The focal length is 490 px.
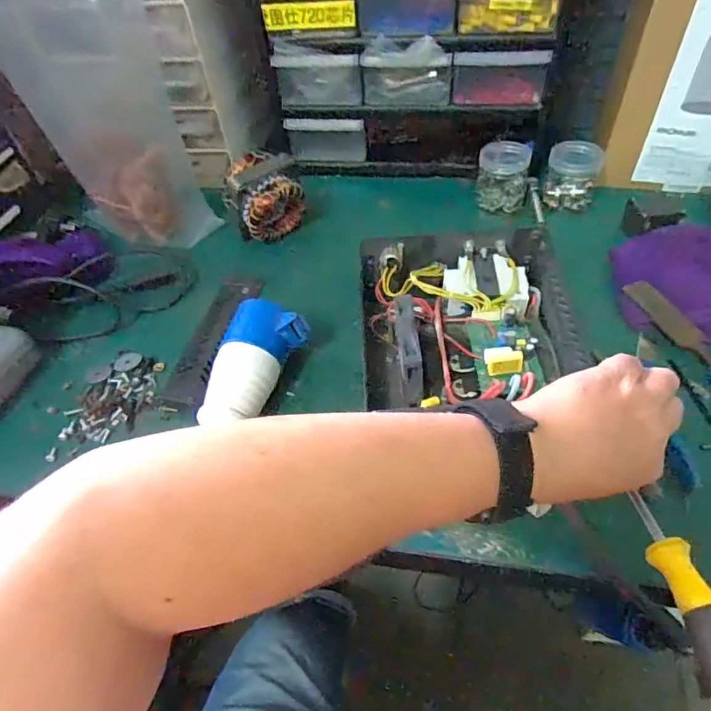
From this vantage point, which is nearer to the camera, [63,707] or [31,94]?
[63,707]

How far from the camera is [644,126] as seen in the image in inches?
25.04

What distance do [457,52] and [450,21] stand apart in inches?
1.27

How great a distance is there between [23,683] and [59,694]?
0.012m

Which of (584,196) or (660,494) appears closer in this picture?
(660,494)

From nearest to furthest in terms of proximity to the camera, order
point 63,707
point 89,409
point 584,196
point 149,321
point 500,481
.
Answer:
point 63,707
point 500,481
point 89,409
point 149,321
point 584,196

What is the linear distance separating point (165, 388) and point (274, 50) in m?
0.450

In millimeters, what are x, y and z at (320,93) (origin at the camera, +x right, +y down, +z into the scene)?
(-44, -337, 703)

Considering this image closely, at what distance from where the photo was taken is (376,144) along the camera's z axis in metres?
0.759

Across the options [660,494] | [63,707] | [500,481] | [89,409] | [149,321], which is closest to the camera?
[63,707]

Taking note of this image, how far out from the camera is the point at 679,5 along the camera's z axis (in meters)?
0.550

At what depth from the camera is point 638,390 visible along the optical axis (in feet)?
0.912

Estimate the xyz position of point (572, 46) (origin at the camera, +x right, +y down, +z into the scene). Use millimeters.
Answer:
(257, -354, 618)

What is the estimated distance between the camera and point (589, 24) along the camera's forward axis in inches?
24.08

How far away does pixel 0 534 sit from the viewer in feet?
0.541

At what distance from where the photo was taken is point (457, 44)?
2.090 feet

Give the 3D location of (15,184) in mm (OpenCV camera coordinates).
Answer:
(-443, -215, 693)

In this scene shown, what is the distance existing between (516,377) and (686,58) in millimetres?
456

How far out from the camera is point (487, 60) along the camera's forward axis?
0.645 m

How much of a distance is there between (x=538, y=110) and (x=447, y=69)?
128 millimetres

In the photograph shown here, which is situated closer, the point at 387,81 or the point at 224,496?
the point at 224,496

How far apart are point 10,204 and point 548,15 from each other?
2.310 feet

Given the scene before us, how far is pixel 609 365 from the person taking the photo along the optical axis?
0.967ft
